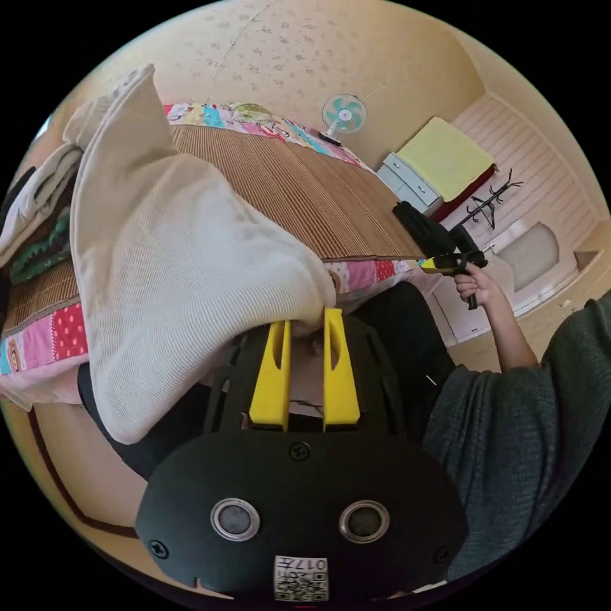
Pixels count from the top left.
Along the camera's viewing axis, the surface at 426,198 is 162.8cm out.
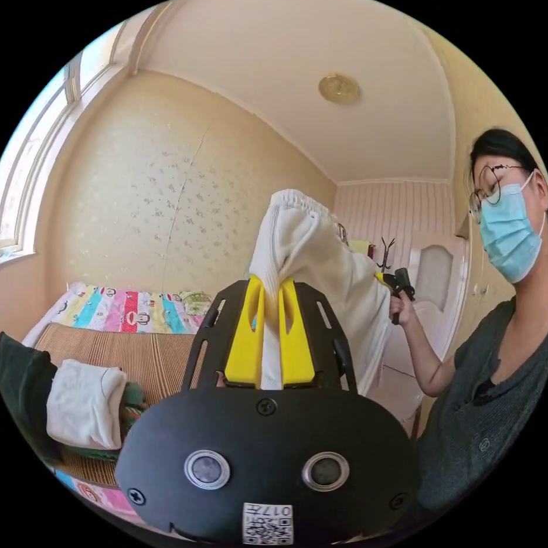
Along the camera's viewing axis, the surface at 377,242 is 259.1cm out.
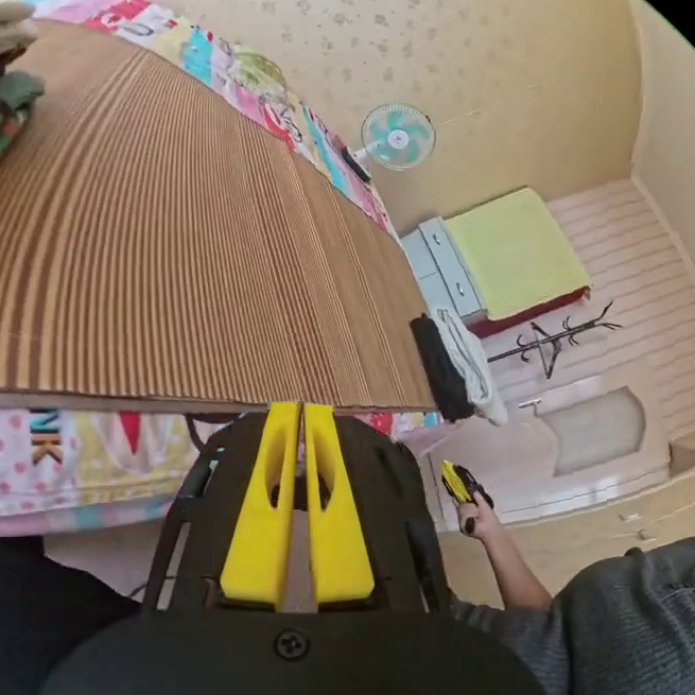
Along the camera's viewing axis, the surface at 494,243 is 240.7cm out.
